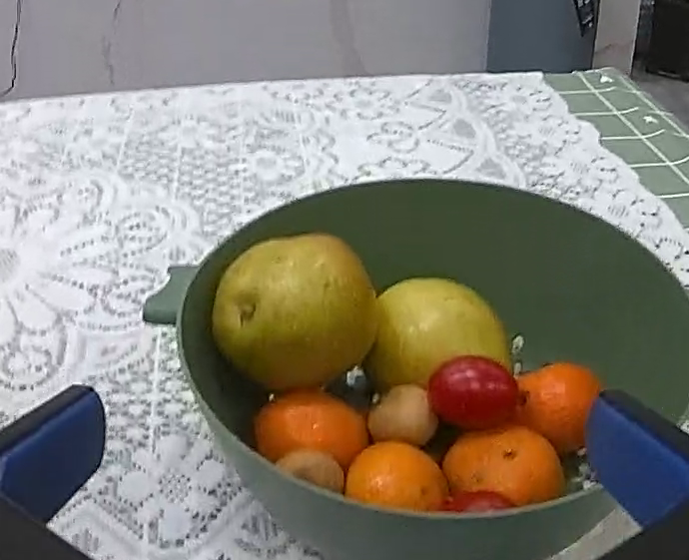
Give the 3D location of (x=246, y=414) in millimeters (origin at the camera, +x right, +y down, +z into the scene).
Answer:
(-38, 53, 288)

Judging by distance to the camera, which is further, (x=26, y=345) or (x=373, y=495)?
(x=26, y=345)

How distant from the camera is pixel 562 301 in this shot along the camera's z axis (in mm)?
342

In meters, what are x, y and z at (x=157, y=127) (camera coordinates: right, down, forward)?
(-0.155, -0.125, 0.598)

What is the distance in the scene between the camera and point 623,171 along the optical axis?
531 millimetres

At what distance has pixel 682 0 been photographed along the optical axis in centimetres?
174.9

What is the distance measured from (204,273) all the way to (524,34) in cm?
140.9

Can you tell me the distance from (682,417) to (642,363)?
80mm

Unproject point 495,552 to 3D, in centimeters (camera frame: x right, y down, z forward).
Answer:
(4.5, 8.3, 21.3)

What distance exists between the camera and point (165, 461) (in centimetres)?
31.5

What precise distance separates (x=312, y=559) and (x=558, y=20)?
1.440m

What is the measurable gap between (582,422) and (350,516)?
0.403 ft

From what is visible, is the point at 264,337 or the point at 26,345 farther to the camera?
the point at 26,345

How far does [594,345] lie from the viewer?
327 millimetres

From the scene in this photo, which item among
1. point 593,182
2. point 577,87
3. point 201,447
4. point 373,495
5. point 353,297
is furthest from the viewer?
point 577,87

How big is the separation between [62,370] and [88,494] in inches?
3.31

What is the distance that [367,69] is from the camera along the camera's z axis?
5.624ft

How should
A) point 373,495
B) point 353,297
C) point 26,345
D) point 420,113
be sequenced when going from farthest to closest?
point 420,113 > point 26,345 > point 353,297 > point 373,495

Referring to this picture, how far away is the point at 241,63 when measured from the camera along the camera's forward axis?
166.6 centimetres

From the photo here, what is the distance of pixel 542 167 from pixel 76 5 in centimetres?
135.8

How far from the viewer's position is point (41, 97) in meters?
1.639

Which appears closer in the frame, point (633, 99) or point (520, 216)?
point (520, 216)

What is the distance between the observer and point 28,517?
7.2cm
